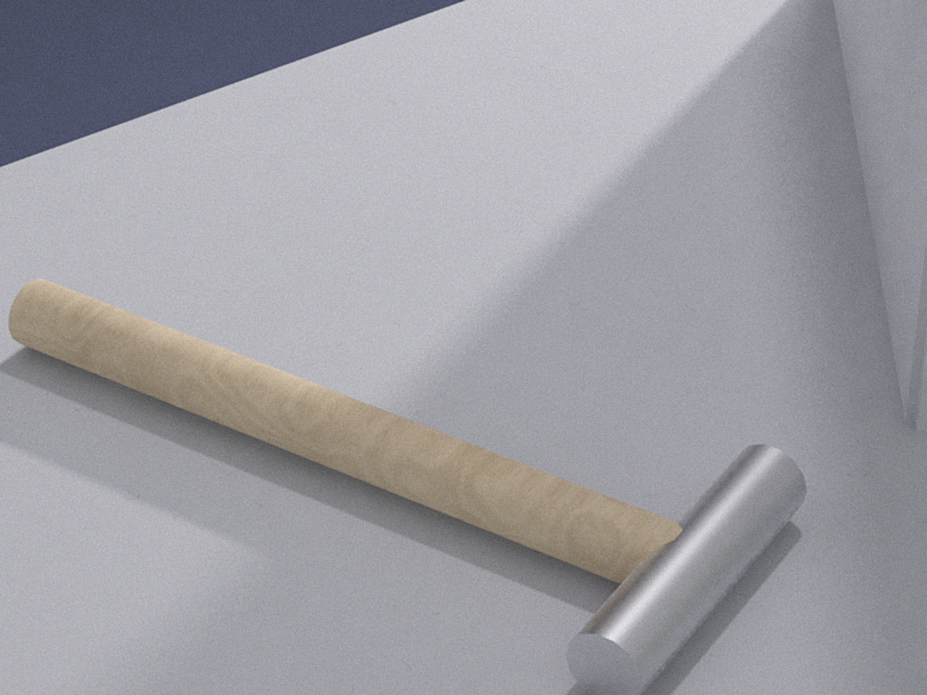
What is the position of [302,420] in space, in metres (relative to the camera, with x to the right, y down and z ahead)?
(-0.054, 0.025, 0.879)

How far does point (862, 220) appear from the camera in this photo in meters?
1.017

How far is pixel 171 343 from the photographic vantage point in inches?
35.76

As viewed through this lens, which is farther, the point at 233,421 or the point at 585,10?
the point at 585,10

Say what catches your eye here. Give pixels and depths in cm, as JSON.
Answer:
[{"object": "hammer", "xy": [456, 480], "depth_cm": 85.2}]

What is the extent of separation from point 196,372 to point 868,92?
0.304m

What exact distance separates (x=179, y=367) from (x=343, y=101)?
22.6cm

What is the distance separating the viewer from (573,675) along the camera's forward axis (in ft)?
2.618

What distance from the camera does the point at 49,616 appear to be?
0.830 m

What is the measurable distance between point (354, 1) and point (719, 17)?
1.986 m

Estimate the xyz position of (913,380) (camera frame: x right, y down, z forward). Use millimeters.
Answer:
(156, 11, 900)

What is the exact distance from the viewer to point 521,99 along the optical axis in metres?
1.094

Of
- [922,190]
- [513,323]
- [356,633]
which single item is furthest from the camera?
[513,323]

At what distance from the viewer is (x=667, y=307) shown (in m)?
0.969

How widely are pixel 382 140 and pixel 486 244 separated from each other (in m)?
0.089

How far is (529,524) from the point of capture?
84.0 centimetres

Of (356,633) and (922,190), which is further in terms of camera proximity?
(922,190)

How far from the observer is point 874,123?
1.007 metres
